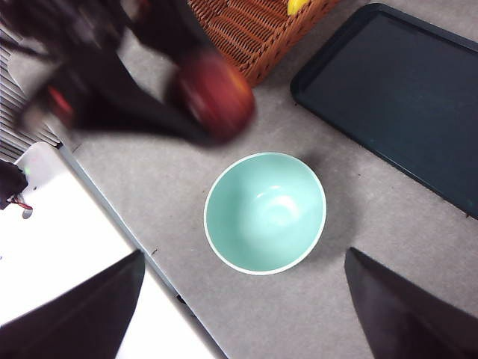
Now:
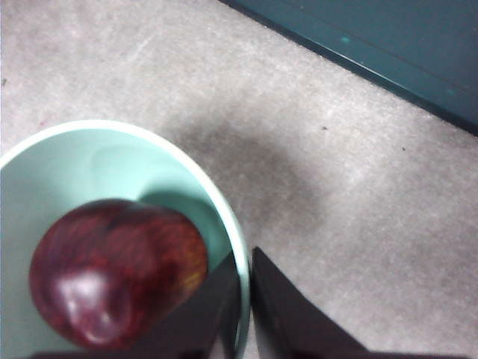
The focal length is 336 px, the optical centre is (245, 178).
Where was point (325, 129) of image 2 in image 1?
[359, 175]
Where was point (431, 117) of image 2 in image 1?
[405, 176]
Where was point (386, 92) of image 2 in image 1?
[387, 163]
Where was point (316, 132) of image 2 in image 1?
[355, 176]
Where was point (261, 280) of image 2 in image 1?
on the gripper
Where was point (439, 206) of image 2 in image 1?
[405, 211]
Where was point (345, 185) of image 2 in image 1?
[365, 198]
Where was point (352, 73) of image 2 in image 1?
[373, 154]
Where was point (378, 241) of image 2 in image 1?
[377, 223]
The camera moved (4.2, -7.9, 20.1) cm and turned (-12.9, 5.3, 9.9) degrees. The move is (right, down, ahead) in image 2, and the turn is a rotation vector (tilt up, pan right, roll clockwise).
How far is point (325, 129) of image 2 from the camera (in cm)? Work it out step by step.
In image 1: (359, 175)
Lens distortion: small
With the camera's turn undone = (359, 175) rotated by (12.9, -5.3, -9.9) degrees = (320, 82)
Parallax in y = 82 - 129 = -47 px
Pixels from centre = 82 - 178 = -96 px
Depth = (focal length · move down - pixels from centre · move ahead) / parallax = (336 · (-7.9) - (-96) · 20.1) / (-47) = (-2654.4 - (-1929.6)) / (-47) = -724.8 / (-47) = 15.4 cm
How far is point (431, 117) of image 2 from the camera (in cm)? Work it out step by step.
In image 1: (405, 176)
Lens distortion: small
With the camera's turn undone = (405, 176) rotated by (12.9, -5.3, -9.9) degrees = (364, 76)
Parallax in x = 364 - 431 = -67 px
Pixels from centre = 364 - 245 = 119 px
Depth = (focal length · move right - pixels from centre · move ahead) / parallax = (336 · 4.2 - 119 · 20.1) / (-67) = (1411.2 - 2391.9) / (-67) = -980.7 / (-67) = 14.6 cm
